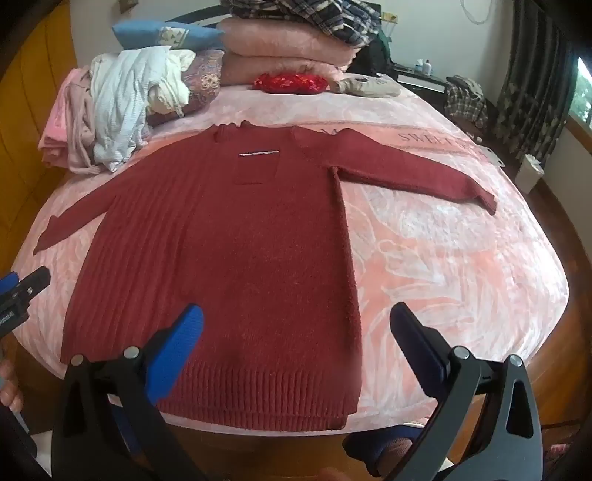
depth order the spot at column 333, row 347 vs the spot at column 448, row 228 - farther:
The spot at column 448, row 228
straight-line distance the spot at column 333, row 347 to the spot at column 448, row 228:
28.0 cm
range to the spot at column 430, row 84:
121.7 cm
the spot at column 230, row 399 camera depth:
18.7 cm
